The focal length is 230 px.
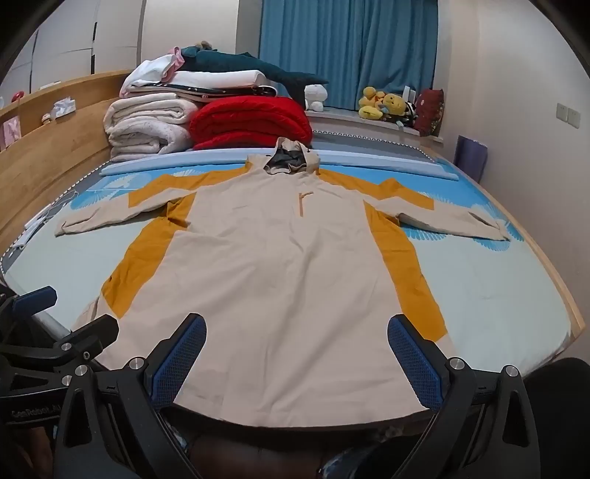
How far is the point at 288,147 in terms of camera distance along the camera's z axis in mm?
848

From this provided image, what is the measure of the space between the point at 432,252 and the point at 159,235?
613 mm

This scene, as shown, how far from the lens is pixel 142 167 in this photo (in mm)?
811

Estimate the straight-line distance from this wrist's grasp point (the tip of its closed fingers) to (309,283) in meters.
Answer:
0.236

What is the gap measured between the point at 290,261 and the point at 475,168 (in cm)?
144.6

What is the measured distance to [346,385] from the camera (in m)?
0.241

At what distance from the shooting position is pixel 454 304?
0.344 m

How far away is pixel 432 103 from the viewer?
1079mm

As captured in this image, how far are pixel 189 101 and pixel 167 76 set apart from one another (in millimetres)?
222

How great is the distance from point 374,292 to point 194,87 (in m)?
1.158

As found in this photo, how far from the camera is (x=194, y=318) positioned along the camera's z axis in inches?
3.91

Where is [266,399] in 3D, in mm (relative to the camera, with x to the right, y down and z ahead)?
(-34, 173, 221)

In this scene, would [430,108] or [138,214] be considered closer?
[138,214]

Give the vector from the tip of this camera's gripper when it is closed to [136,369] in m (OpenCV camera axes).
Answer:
(-0.060, 0.008, -0.069)

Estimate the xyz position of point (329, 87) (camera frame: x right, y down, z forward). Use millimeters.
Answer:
(303, -1460, 1647)

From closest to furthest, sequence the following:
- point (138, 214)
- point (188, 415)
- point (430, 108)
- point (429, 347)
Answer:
point (429, 347), point (188, 415), point (138, 214), point (430, 108)

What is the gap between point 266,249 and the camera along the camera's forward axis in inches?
16.42

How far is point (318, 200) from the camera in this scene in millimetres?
598

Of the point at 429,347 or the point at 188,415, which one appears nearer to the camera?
the point at 429,347

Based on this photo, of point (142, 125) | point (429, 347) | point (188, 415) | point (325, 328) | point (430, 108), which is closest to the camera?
point (429, 347)

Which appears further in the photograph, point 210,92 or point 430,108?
point 430,108

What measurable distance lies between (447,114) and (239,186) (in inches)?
59.09

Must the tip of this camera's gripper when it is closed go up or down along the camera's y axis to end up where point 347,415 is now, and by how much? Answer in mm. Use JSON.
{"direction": "down", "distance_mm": 154}

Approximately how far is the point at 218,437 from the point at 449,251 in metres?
0.585

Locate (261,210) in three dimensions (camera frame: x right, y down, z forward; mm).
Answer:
(-81, -94, 537)

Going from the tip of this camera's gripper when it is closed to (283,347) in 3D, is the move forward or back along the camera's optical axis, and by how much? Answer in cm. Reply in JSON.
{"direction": "forward", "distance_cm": 15.6}

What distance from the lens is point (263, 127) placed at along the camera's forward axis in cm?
89.0
